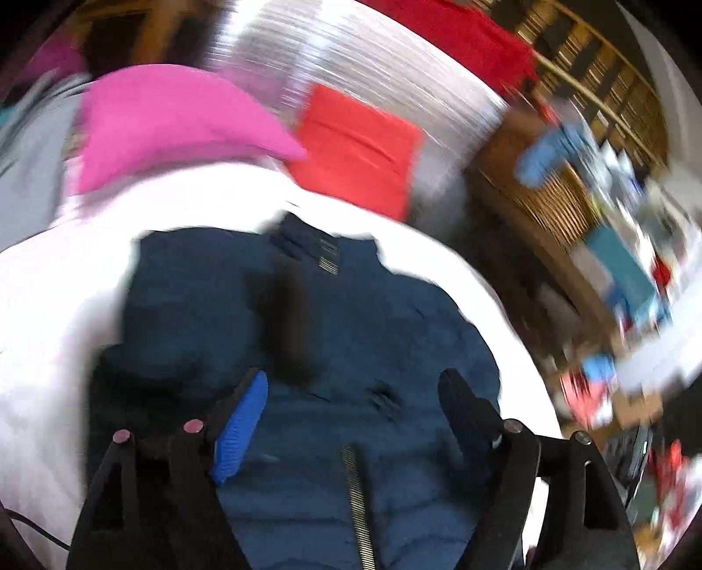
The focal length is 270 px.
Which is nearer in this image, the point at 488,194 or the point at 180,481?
the point at 180,481

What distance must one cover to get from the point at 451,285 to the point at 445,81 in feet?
2.361

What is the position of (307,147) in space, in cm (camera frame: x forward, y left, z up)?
(65.2, 11.8, 42.0)

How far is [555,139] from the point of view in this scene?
0.488 meters

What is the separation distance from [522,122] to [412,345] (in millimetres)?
842

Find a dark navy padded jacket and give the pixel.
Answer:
(373, 333)

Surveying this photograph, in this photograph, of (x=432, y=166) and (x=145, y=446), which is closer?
(x=145, y=446)

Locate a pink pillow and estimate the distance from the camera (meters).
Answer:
(175, 118), 0.250 meters

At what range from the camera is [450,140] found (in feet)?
2.736

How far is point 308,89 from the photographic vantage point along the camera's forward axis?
26.15 inches

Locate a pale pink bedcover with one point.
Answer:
(57, 280)

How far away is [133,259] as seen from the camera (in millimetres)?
259

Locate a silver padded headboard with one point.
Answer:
[373, 65]

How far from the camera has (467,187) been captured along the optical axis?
3.239 feet

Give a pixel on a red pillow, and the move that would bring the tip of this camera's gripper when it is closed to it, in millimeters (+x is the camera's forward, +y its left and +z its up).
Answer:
(355,148), offset (574, -16, 481)

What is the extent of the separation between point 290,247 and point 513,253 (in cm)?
101.6

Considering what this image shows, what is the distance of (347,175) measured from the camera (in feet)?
2.274

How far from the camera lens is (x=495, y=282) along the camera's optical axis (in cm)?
104.6

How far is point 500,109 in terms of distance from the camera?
703 millimetres

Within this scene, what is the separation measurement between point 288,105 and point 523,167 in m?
0.742

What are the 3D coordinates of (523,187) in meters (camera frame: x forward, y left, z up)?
(0.630, -0.516, 0.338)

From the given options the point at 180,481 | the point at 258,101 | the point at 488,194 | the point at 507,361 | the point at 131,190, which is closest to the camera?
the point at 180,481
